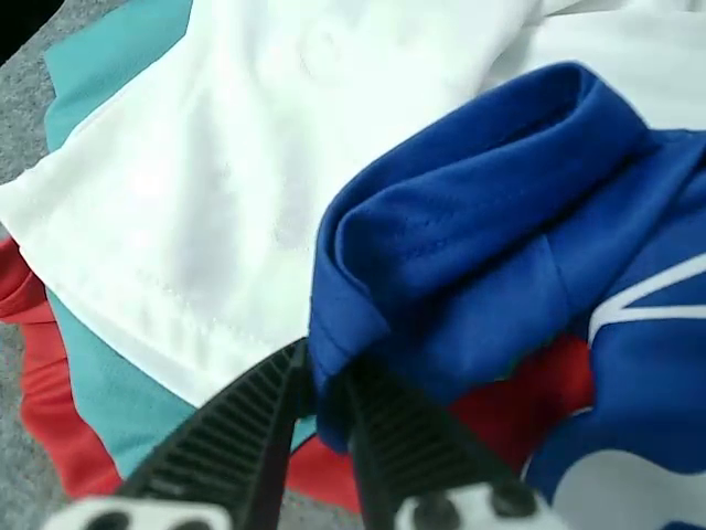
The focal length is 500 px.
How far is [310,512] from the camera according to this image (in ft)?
0.56

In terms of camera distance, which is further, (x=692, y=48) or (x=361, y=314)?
(x=692, y=48)

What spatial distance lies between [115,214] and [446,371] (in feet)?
0.42

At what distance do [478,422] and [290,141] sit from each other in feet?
0.38

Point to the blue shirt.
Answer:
(464,220)

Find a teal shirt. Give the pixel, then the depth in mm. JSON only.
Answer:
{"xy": [98, 377], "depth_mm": 159}

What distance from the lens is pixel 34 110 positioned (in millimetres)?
290

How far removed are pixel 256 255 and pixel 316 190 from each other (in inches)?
1.23

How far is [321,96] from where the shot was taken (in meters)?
0.18

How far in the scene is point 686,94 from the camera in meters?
0.17

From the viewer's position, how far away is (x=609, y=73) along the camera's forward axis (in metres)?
0.17

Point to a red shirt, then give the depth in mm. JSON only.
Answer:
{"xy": [54, 442], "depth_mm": 192}

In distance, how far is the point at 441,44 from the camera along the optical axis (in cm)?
16.8

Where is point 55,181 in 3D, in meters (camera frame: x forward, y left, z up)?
(0.183, 0.108, 0.031)

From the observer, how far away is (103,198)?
0.18 metres

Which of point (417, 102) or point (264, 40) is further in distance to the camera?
point (264, 40)

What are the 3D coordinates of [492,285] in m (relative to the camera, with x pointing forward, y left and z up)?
(0.136, -0.039, -0.005)

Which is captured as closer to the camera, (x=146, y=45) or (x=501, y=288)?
(x=501, y=288)

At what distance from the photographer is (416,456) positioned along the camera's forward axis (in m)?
0.09

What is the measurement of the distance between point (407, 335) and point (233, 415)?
55 millimetres
